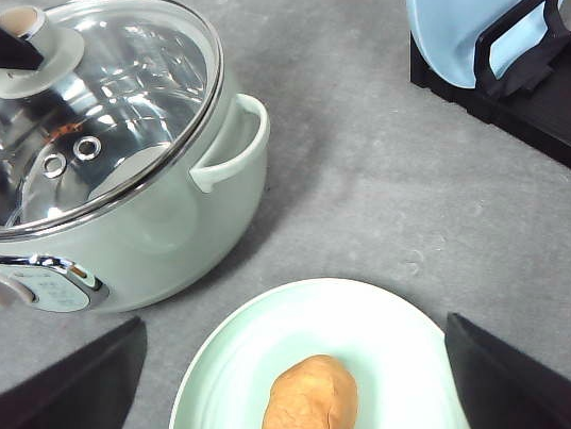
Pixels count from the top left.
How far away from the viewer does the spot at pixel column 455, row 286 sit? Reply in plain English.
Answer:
From the lens, the spot at pixel column 455, row 286 is about 359 millimetres away.
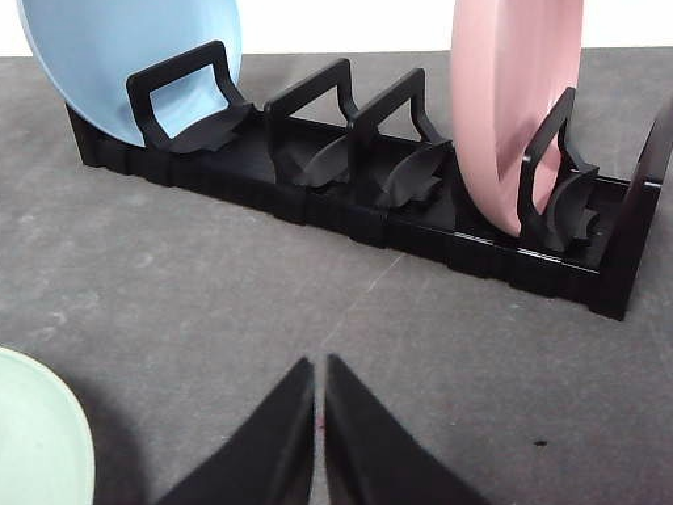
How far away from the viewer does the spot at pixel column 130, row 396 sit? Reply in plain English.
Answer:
From the lens, the spot at pixel column 130, row 396 is about 275 millimetres away.
